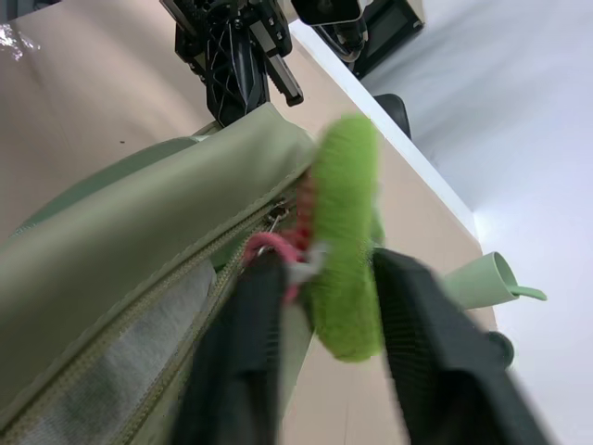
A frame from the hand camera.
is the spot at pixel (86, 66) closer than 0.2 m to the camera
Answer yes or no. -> No.
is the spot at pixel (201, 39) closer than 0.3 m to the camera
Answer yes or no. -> Yes.
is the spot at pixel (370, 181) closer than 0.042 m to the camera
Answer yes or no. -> No.
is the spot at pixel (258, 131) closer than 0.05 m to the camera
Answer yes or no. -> No.
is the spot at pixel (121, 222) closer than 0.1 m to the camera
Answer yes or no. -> Yes.
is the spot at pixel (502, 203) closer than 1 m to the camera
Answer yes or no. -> Yes.
